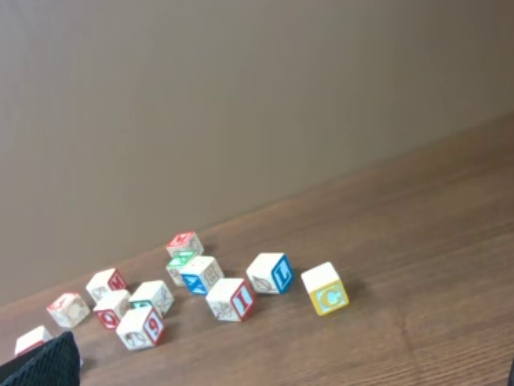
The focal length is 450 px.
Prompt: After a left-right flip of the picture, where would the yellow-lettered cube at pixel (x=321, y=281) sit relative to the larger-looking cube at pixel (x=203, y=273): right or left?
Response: left

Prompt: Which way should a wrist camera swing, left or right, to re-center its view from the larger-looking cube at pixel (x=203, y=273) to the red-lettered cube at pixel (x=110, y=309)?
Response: left

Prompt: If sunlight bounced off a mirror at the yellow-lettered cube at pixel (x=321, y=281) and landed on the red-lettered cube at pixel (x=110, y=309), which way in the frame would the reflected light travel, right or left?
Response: left

